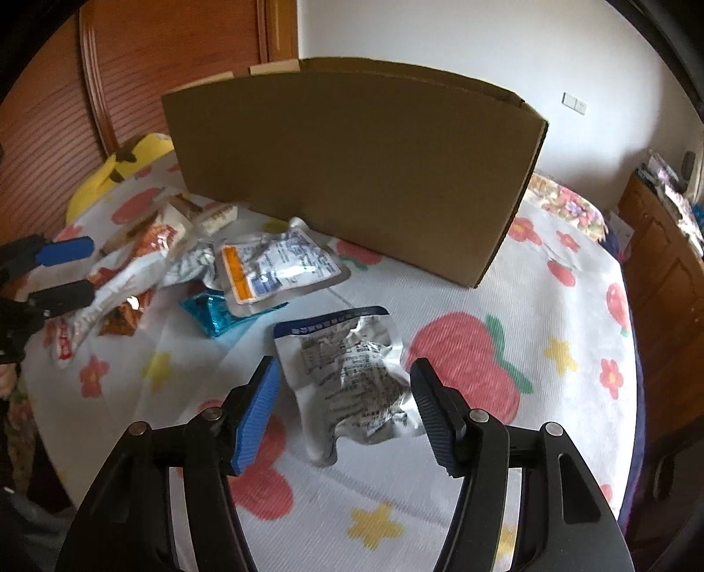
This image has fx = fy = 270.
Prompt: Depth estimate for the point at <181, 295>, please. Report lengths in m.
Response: about 0.16 m

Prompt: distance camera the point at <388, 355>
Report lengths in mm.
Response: about 127 mm

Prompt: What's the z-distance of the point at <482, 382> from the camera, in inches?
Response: about 5 in

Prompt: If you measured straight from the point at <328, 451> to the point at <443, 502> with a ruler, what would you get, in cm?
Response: about 6 cm

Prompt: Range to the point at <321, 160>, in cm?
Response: about 15 cm

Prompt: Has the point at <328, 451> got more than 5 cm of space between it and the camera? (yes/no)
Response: yes

